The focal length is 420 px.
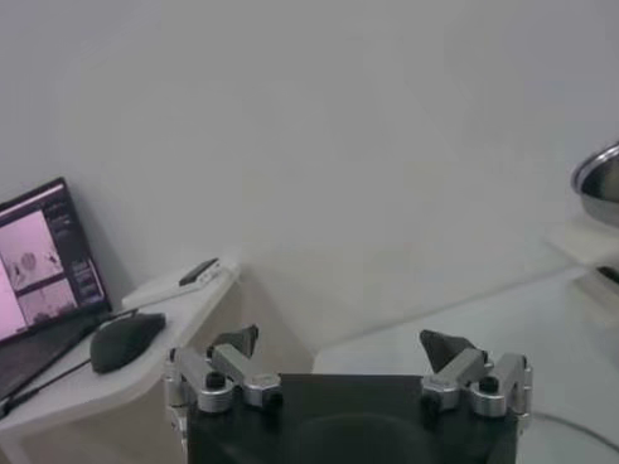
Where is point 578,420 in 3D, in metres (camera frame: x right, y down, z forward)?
(0.267, 0.187, 0.398)

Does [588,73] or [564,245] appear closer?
[564,245]

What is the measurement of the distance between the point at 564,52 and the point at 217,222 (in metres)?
0.591

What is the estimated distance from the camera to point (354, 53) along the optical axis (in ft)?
2.018

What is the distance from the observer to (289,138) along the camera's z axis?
66.2 centimetres

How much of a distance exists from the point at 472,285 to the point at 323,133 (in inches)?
13.72

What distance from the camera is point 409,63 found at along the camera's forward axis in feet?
1.993

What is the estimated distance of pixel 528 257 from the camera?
65.3 cm

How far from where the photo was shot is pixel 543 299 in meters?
0.595

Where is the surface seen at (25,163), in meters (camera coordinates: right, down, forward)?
(-0.498, -0.121, 0.741)

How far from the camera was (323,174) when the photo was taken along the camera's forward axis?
2.192 feet

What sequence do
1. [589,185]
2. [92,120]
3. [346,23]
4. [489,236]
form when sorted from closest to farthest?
[589,185]
[346,23]
[489,236]
[92,120]

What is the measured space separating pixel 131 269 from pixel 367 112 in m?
0.501

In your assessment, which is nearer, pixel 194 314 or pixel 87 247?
pixel 194 314

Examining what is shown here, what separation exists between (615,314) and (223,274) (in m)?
0.522

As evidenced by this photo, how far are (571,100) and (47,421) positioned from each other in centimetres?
77.4

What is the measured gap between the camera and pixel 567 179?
0.617m

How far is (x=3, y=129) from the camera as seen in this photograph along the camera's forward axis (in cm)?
73.0

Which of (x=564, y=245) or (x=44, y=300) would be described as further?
(x=44, y=300)

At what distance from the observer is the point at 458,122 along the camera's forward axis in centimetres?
61.8

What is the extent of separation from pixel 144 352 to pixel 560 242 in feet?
1.461

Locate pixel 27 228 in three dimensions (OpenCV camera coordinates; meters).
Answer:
(-0.499, -0.006, 0.746)

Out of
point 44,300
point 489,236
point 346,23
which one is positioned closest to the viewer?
point 346,23
